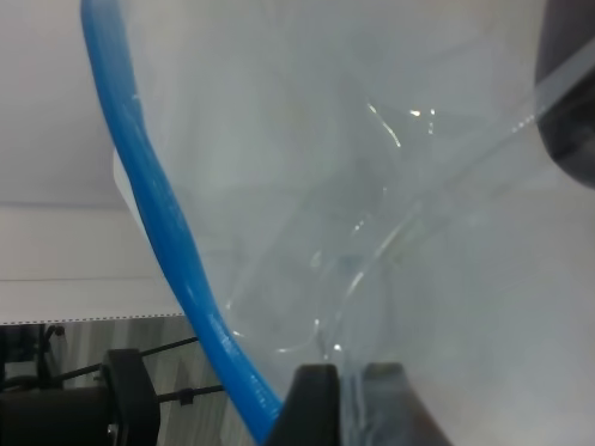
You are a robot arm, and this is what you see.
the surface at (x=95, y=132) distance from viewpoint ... 977 mm
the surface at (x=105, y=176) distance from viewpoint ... 1023 mm
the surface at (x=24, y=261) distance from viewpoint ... 1563 mm
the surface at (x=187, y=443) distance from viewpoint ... 3198 mm
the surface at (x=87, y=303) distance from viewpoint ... 1671 mm
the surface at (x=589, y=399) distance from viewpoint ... 251 mm
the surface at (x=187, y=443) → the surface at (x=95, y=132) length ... 2484 mm
